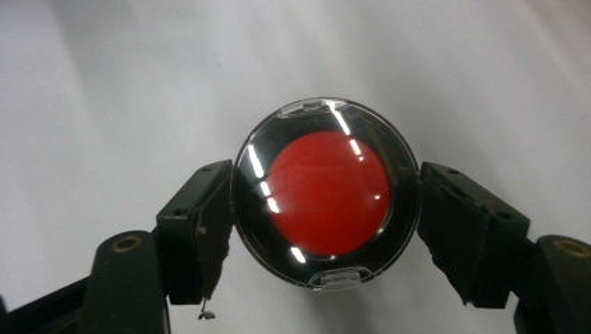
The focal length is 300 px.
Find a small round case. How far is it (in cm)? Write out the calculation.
Pixel: (328, 192)
Edge pixels: (325, 98), (325, 288)
Span in the image = 288 - 98 = 190 px
Physical span ≈ 5.2 cm
Depth = focal length * physical span / span in the image = 300 * 5.2 / 190 = 8.2 cm
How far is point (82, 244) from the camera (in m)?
0.15
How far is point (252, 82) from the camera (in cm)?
16.2
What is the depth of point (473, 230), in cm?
6.7
